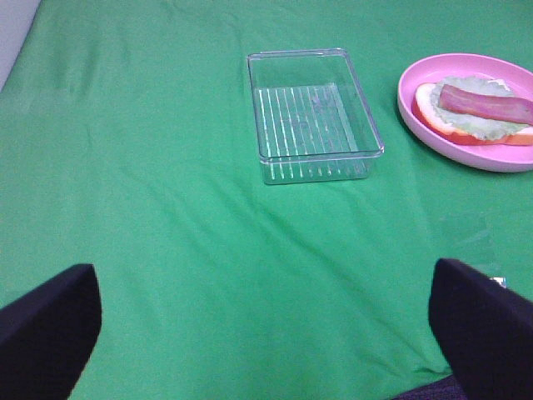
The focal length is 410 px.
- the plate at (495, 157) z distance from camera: 45 centimeters
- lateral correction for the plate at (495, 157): right
